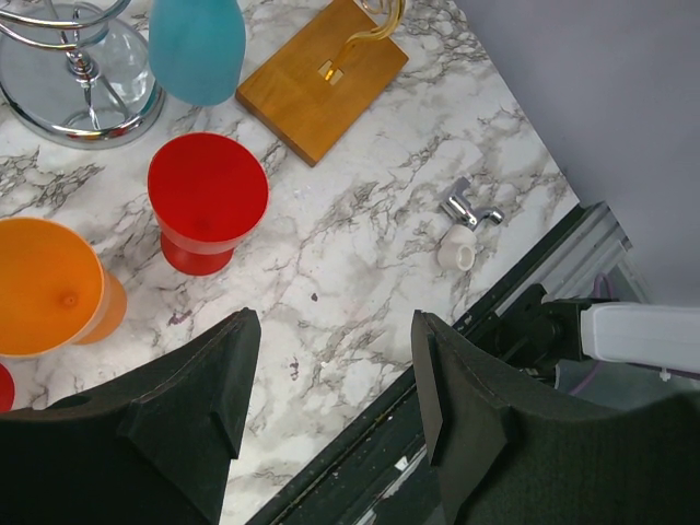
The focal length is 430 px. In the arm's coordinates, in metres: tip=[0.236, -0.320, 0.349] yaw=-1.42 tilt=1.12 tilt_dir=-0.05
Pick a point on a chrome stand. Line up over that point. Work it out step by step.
Chrome stand: at (91, 95)
Spot straight below the gripper: (226, 346)
Error right in the image: about -0.147 m
Error up in the image: about 0.242 m
Image right, in the arm's axes = (cos(yaw), sin(yaw)) = (cos(-1.42), sin(-1.42)) = (0.150, -0.989)
Image up, in the arm's axes = (-sin(yaw), cos(yaw)) = (0.989, 0.150)
Move = error right * image right + error up * image up = -0.147 * (0.150, -0.989) + 0.242 * (0.989, 0.150) = (0.217, 0.182) m
Goal = tip + move = (0.236, -0.320) + (0.217, 0.182) = (0.453, -0.138) m
Distance to move = sqrt(0.217^2 + 0.182^2) = 0.283 m
Lined up to begin with (within 0.02 m)? 0.283 >= 0.02, so no
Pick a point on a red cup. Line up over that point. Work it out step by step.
Red cup: at (208, 183)
Spot straight below the gripper: (226, 346)
Error right in the image: about -0.037 m
Error up in the image: about 0.115 m
Image right, in the arm's axes = (cos(yaw), sin(yaw)) = (cos(-1.42), sin(-1.42)) = (0.150, -0.989)
Image up, in the arm's axes = (-sin(yaw), cos(yaw)) = (0.989, 0.150)
Move = error right * image right + error up * image up = -0.037 * (0.150, -0.989) + 0.115 * (0.989, 0.150) = (0.108, 0.054) m
Goal = tip + move = (0.236, -0.320) + (0.108, 0.054) = (0.344, -0.266) m
Distance to move = sqrt(0.108^2 + 0.054^2) = 0.121 m
Lined up to begin with (within 0.02 m)? 0.121 >= 0.02, so no
